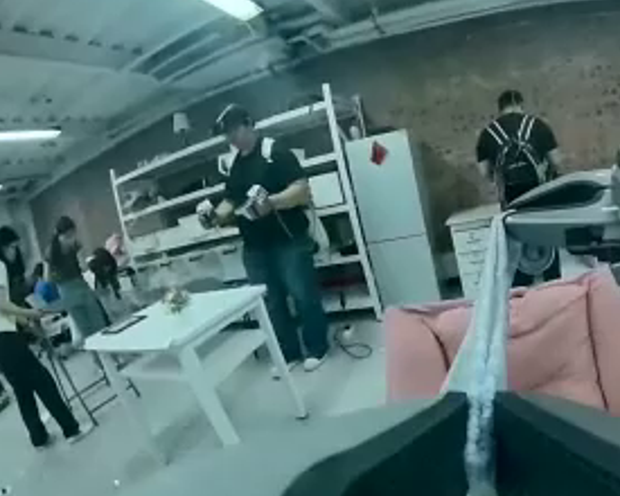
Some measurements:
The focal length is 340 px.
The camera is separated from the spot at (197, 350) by 6.0 feet.
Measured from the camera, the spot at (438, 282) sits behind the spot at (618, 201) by 8.3 feet.
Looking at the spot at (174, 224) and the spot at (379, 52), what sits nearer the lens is the spot at (379, 52).
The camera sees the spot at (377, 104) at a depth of 10.4 feet.
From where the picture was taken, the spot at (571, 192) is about 0.8 feet away.
